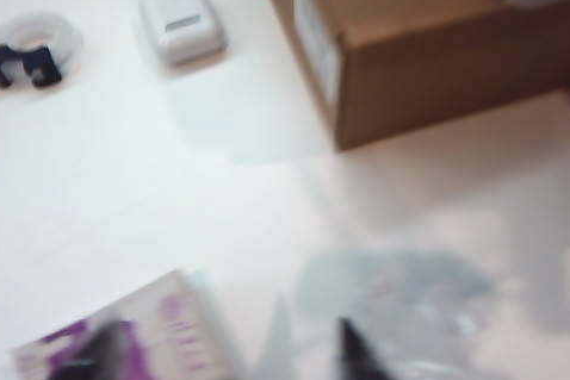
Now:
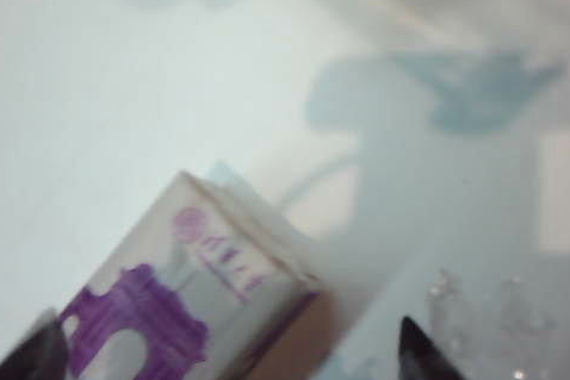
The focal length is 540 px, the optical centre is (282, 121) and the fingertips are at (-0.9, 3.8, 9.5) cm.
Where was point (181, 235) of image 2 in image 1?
[162, 313]
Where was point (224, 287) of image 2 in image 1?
[177, 360]
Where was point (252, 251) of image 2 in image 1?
[207, 344]
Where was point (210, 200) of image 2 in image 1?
[189, 297]
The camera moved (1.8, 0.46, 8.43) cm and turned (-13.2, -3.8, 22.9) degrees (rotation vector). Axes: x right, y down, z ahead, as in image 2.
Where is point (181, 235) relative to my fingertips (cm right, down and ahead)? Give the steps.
In image 1: (162, 313)
Lens distortion: small
Corrected for the turn = (162, 313) rotated by (13.2, 3.8, -22.9) degrees = (259, 205)
Disparity in x = 259 - 181 = 78 px
Pixels from centre = 259 - 282 = -23 px
Depth = (focal length · move right - pixels from centre · move ahead) / disparity = (540 · 1.8 - (-23) · 8.43) / 78 = (972 - (-193.89)) / 78 = 1165.89 / 78 = 14.9 cm
Right of the camera = (x - centre x) · depth / focal length = (181 - 282) · 14.9 / 540 = -2.8 cm
Down from the camera = (y - centre y) · depth / focal length = (235 - 121) · 14.9 / 540 = 3.1 cm
From the fingertips = (right, down, depth) - fingertips = (-2.8, 3.1, 14.9) - (-0.9, 3.8, 9.5) = (-1.9, -0.7, 5.4) cm
Would the fingertips close on that exact spot? no
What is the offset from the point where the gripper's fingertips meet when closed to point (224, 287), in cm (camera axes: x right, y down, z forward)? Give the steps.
In image 1: (177, 360)
Lens distortion: small
Corrected for the turn = (177, 360) rotated by (13.2, 3.8, -22.9) degrees = (289, 238)
Disparity in x = 289 - 224 = 65 px
Pixels from centre = 289 - 282 = 7 px
Depth = (focal length · move right - pixels from centre · move ahead) / disparity = (540 · 1.8 - 7 · 8.43) / 65 = (972 - 59.01) / 65 = 912.99 / 65 = 14.0 cm
Right of the camera = (x - centre x) · depth / focal length = (224 - 282) · 14.0 / 540 = -1.5 cm
Down from the camera = (y - centre y) · depth / focal length = (287 - 121) · 14.0 / 540 = 4.3 cm
From the fingertips = (right, down, depth) - fingertips = (-1.5, 4.3, 14.0) - (-0.9, 3.8, 9.5) = (-0.6, 0.5, 4.5) cm
Would the fingertips close on that exact spot? no
